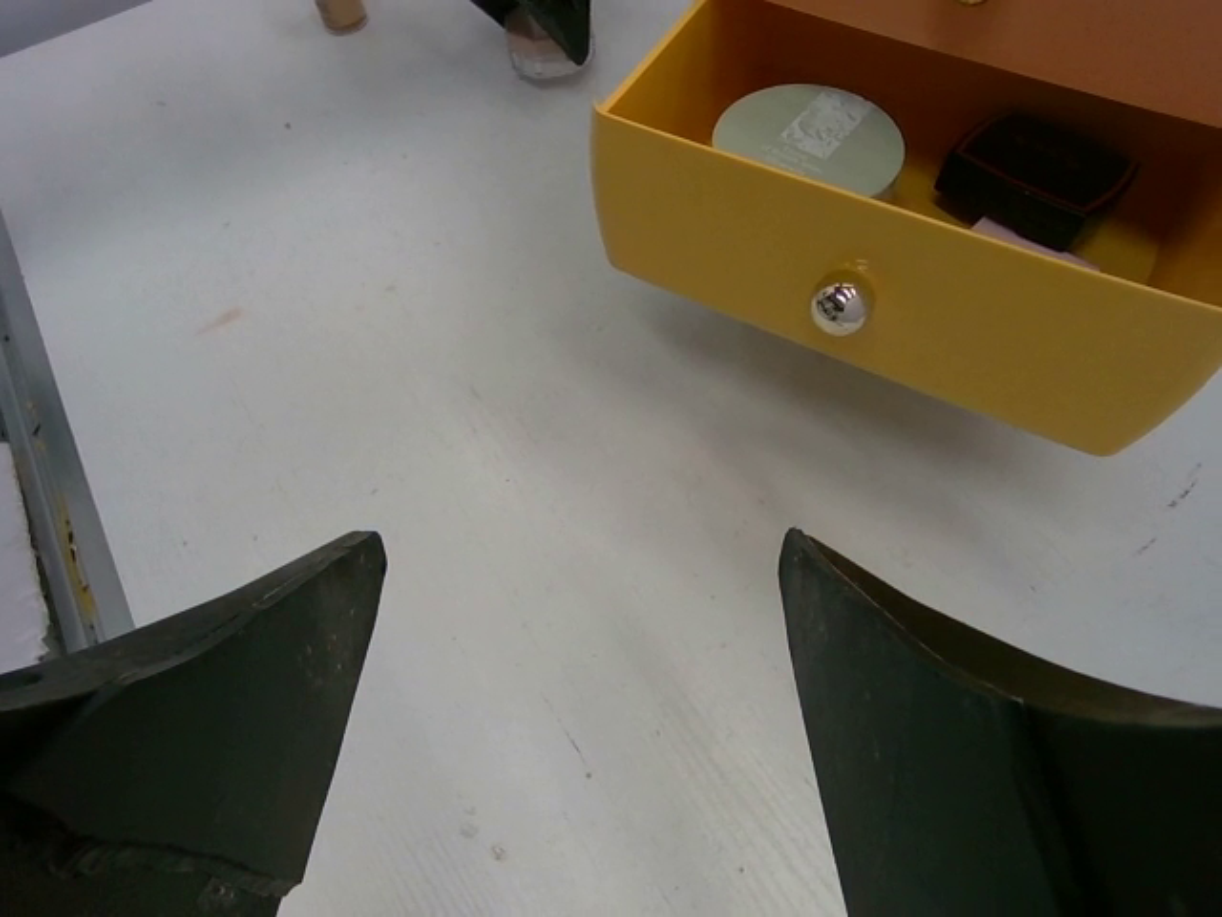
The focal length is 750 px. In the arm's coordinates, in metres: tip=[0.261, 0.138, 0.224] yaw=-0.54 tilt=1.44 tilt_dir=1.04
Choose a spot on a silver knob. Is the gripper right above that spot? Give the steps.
Silver knob: pixel (833, 306)
Where the gripper would land: (620, 757)
Offset right in the image ≈ 0.081 m
Offset up in the image ≈ 0.124 m
Image right, in the arm's axes = (cos(yaw), sin(yaw)) = (cos(-0.54), sin(-0.54)) = (0.858, -0.514)
Image up, in the arm's axes = (-sin(yaw), cos(yaw)) = (0.514, 0.858)
Move = offset right × image right + offset up × image up = 0.081 × (0.858, -0.514) + 0.124 × (0.514, 0.858) = (0.133, 0.065) m
Goal = tip + move = (0.261, 0.138) + (0.133, 0.065) = (0.394, 0.203) m
Length of the move = √(0.133² + 0.065²) = 0.148 m
Lined up (within 0.02 m)? 0.148 ≥ 0.02, so no
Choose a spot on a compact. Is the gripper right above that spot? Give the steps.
Compact: pixel (812, 134)
Where the gripper would land: (620, 757)
Offset right in the image ≈ 0.082 m
Offset up in the image ≈ 0.205 m
Image right, in the arm's axes = (cos(yaw), sin(yaw)) = (cos(-0.54), sin(-0.54)) = (0.858, -0.514)
Image up, in the arm's axes = (-sin(yaw), cos(yaw)) = (0.514, 0.858)
Move = offset right × image right + offset up × image up = 0.082 × (0.858, -0.514) + 0.205 × (0.514, 0.858) = (0.176, 0.134) m
Goal = tip + move = (0.261, 0.138) + (0.176, 0.134) = (0.437, 0.272) m
Length of the move = √(0.176² + 0.134²) = 0.221 m
Lined up (within 0.02 m)? 0.221 ≥ 0.02, so no
